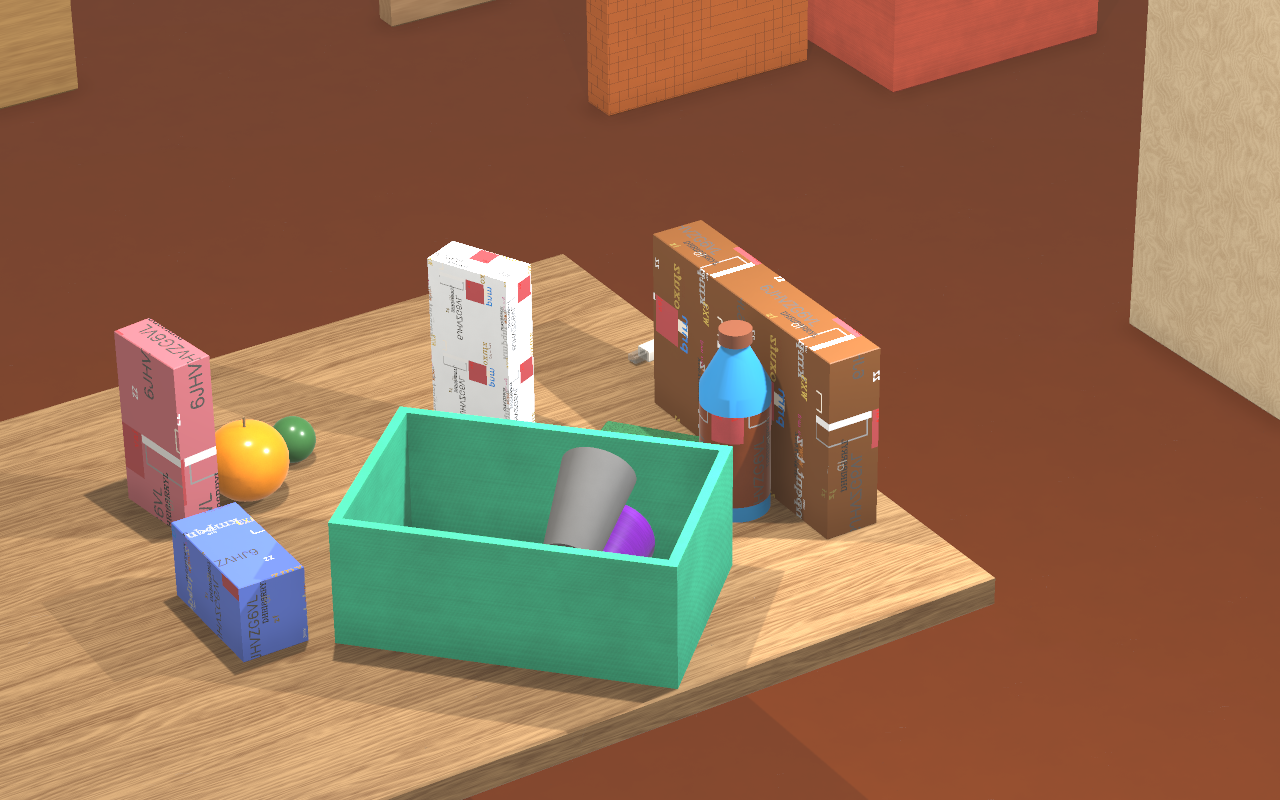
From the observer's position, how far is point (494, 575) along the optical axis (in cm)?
323.5

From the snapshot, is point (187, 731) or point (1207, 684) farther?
point (1207, 684)

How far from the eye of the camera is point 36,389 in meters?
5.142

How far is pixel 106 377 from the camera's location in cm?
516.8

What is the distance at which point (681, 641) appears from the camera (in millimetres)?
3237

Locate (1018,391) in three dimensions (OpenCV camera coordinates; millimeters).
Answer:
(496, -11, 5111)

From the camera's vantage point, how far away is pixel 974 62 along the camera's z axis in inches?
234.78

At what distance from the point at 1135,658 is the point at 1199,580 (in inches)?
7.62

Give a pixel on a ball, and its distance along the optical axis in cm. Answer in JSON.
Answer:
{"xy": [297, 437], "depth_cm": 354.6}

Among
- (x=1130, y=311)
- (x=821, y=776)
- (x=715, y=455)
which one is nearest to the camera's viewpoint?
(x=715, y=455)

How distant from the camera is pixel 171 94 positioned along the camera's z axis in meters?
5.927

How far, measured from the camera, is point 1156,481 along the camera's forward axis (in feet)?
16.105

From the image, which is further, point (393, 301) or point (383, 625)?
point (393, 301)

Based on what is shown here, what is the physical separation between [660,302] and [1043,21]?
2533 mm

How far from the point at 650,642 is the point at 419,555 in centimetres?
20.6

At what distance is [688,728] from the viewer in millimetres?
4447

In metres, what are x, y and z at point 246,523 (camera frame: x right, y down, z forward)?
(-0.337, 0.106, 3.338)

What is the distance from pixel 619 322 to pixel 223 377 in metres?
0.390
